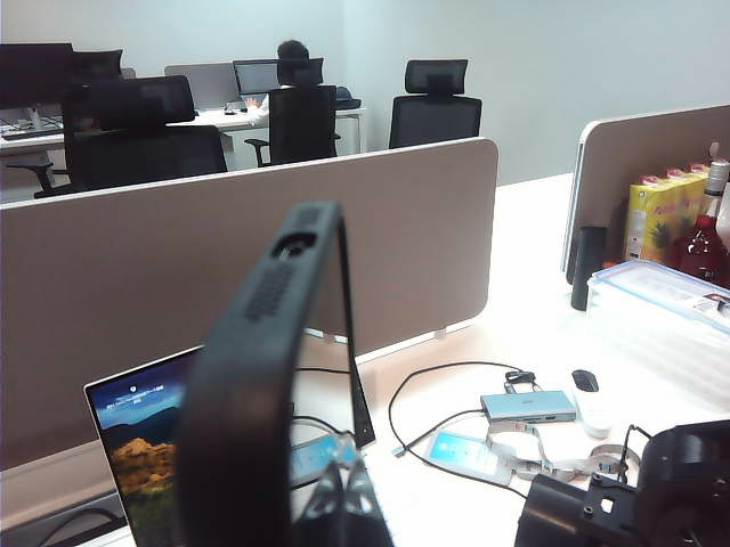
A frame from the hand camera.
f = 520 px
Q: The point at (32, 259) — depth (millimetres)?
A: It's about 573 millimetres away.
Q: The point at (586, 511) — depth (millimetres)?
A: It's about 324 millimetres away.
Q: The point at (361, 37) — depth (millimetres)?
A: It's about 4618 millimetres away.
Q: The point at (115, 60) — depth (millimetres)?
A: It's about 3018 millimetres away.
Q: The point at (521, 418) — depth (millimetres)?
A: It's about 722 millimetres away.
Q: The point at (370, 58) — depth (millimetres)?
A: It's about 4554 millimetres away.
